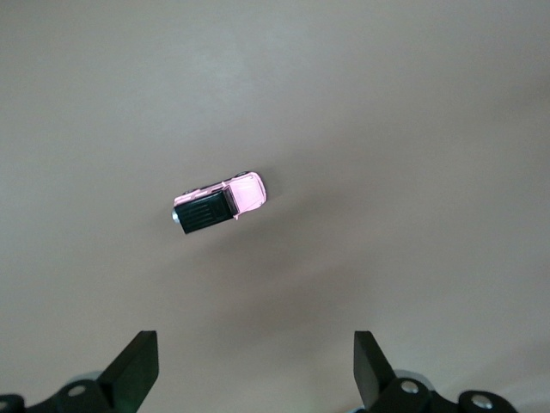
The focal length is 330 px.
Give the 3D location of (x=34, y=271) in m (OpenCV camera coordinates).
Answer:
(-0.368, 0.093, 0.500)

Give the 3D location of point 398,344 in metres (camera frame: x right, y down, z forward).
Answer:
(0.218, 0.242, 0.597)

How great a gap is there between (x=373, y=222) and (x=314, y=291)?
147mm

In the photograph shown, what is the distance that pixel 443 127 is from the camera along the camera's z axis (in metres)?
0.490

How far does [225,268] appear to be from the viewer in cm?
52.6

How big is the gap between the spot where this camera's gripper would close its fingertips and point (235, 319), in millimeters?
411

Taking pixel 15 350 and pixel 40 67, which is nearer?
pixel 40 67

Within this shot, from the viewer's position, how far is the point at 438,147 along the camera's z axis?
0.498 meters

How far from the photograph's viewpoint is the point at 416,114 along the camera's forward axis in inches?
18.97

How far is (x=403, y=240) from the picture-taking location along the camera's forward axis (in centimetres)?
53.8

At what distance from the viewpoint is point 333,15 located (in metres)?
0.436

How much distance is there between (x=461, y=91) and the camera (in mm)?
478

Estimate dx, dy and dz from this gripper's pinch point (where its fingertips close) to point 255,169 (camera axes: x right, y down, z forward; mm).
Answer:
(-22, -122, 322)

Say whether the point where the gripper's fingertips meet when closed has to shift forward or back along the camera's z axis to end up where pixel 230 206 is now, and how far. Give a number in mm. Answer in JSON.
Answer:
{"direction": "forward", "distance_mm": 294}

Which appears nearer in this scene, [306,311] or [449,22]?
[449,22]

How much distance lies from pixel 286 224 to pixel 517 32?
0.421m

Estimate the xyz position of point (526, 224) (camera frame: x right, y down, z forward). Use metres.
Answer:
(0.413, 0.024, 0.548)

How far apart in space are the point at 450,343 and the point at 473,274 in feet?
0.466

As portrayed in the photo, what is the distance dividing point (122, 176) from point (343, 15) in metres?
0.374

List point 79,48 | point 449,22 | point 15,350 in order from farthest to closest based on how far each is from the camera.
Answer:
point 15,350
point 449,22
point 79,48

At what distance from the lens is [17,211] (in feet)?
1.549

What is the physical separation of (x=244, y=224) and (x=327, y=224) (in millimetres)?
129

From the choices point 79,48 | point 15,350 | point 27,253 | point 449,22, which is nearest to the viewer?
point 79,48

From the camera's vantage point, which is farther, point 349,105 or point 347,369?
point 347,369

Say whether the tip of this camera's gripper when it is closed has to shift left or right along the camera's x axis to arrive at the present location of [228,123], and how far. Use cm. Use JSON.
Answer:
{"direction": "left", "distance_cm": 5.9}

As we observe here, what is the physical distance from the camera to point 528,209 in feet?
1.774

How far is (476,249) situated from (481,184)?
0.368 feet
